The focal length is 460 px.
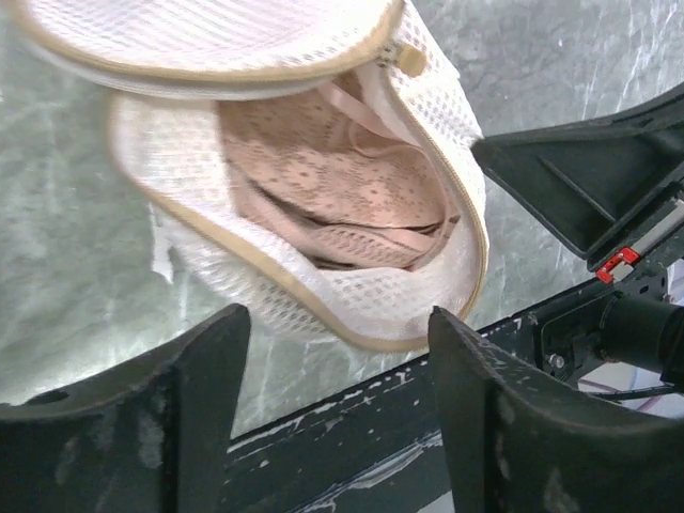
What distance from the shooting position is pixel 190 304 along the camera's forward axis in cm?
25.9

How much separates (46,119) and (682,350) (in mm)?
441

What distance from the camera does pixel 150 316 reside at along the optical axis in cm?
25.0

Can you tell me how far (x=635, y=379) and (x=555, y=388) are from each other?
464 mm

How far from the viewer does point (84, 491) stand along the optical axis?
62mm

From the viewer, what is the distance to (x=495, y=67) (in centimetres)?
34.4

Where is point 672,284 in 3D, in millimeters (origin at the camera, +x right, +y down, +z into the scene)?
(360, 31, 486)

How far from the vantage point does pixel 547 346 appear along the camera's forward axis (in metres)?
0.395

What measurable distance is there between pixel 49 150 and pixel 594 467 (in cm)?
25.0

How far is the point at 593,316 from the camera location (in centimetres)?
41.7

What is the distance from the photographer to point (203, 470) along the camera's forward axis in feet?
0.351

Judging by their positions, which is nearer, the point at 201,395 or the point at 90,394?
the point at 90,394

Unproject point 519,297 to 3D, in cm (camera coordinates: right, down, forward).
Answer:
(15.0, 3.5, 38.3)

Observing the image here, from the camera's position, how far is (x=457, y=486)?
106 mm

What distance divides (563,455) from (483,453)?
0.036 metres

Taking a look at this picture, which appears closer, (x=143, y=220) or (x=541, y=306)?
(x=143, y=220)

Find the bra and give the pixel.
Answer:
(342,181)

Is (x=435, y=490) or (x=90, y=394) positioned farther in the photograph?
(x=435, y=490)
